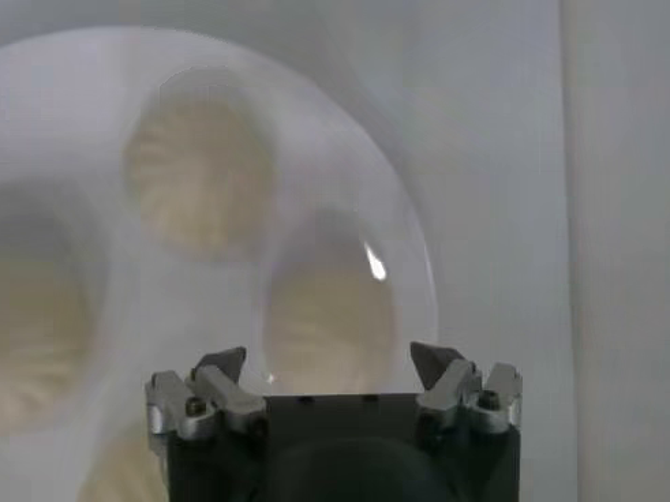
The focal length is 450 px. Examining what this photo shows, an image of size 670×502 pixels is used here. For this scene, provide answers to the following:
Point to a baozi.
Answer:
(329, 307)

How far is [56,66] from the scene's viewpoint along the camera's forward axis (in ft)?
0.721

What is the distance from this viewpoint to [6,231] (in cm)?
21.9

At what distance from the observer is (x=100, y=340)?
0.237 meters

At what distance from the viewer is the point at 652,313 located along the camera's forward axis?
40.8cm

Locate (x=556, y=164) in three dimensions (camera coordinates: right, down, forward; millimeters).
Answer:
(180, -70, 372)

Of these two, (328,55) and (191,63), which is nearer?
(191,63)

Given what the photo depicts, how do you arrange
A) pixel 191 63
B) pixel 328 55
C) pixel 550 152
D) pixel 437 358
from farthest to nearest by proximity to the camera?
pixel 550 152 > pixel 328 55 > pixel 191 63 > pixel 437 358

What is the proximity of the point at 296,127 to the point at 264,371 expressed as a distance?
0.148 metres

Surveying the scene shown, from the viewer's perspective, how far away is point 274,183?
0.272 meters

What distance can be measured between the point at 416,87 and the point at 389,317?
16.4cm

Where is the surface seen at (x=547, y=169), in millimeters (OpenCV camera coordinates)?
(171, -65, 368)

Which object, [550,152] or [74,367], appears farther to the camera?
[550,152]

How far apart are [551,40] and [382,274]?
0.254 meters

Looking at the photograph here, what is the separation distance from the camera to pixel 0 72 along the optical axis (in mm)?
209

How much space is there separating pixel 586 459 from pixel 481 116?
11.37 inches

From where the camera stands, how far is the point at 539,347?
0.356 meters

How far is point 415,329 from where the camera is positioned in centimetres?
29.8
